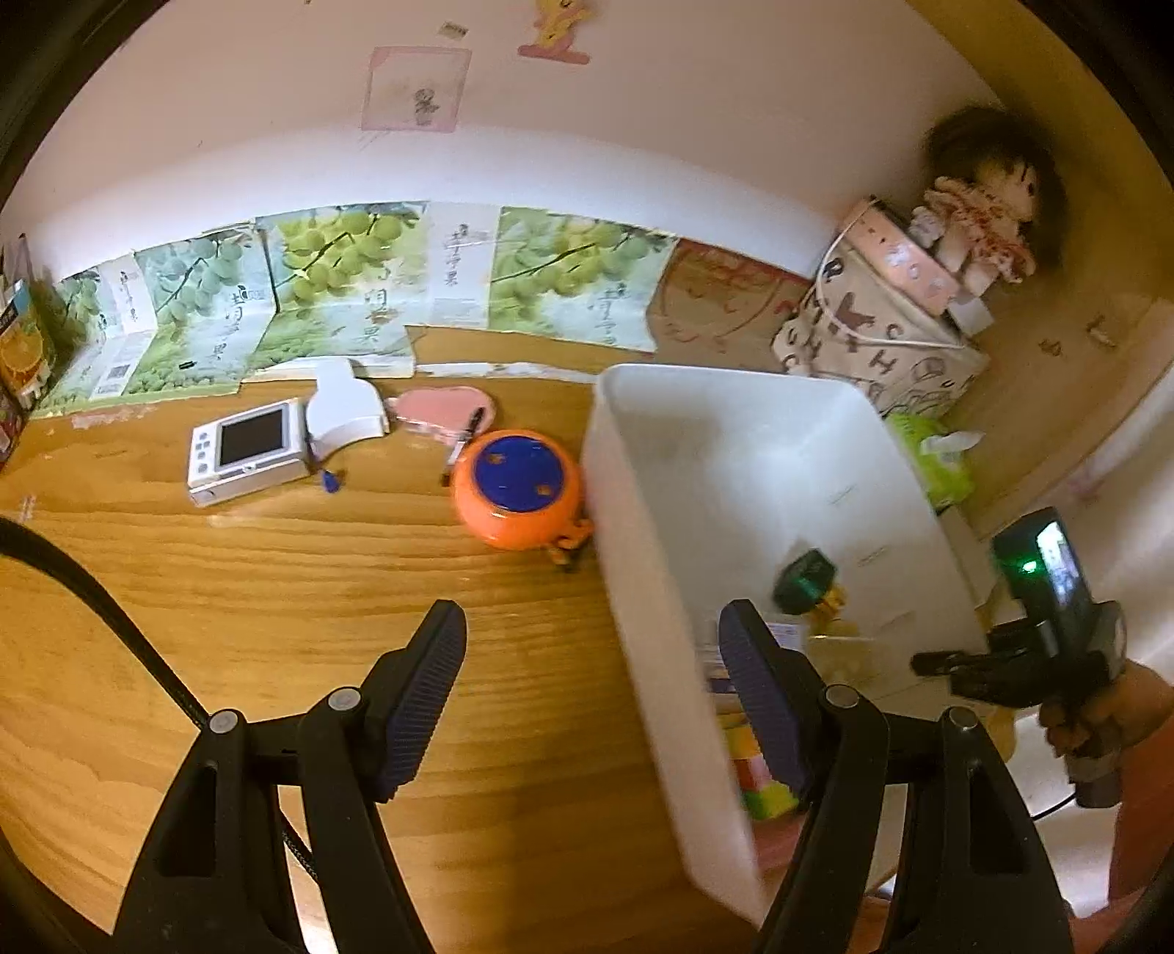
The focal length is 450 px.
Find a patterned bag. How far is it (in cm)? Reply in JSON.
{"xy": [874, 346], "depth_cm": 32.0}
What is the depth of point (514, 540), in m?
0.24
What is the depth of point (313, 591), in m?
0.22
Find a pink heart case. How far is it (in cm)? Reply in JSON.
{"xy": [441, 408], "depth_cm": 29.0}
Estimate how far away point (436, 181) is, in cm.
27.0
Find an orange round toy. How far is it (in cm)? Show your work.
Location: (518, 489)
Edge pixels: (452, 472), (584, 508)
Apparent size = √((584 − 452)² + (508 − 472)²) = 137 px
Real size ≈ 7.8 cm
Distance = focal length × real size ÷ apparent size = 450 × 7.8 ÷ 137 = 25.6 cm
